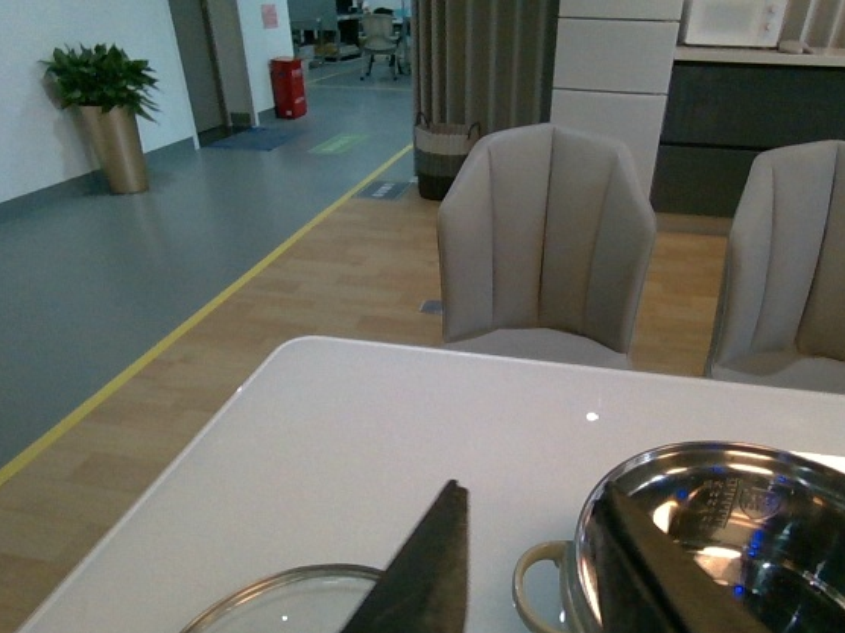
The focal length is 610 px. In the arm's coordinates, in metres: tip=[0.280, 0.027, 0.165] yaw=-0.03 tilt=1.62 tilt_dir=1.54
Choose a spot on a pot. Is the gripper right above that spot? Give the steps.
Pot: at (778, 560)
Spot straight below the gripper: below the image
Gap right in the image ~ 0.216 m
Gap up in the image ~ 0.235 m
Image right, in the arm's axes = (cos(yaw), sin(yaw)) = (cos(-0.03), sin(-0.03)) = (1.000, -0.030)
Image up, in the arm's axes = (-sin(yaw), cos(yaw)) = (0.030, 1.000)
Move = gap right * image right + gap up * image up = 0.216 * (1.000, -0.030) + 0.235 * (0.030, 1.000) = (0.223, 0.229) m
Target = tip + move = (0.280, 0.027) + (0.223, 0.229) = (0.503, 0.256) m
Distance to move = sqrt(0.223**2 + 0.229**2) = 0.320 m
Lined up (within 0.02 m)? 0.320 >= 0.02, so no
